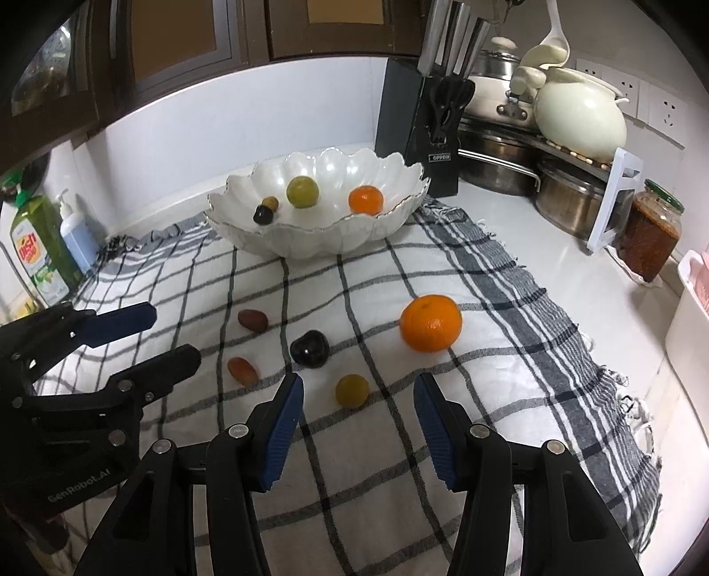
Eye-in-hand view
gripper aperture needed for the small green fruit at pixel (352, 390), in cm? 2.3 cm
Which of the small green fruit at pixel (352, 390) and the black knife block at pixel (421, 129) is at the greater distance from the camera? the black knife block
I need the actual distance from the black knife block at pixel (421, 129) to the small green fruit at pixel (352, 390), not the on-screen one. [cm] 35.8 cm
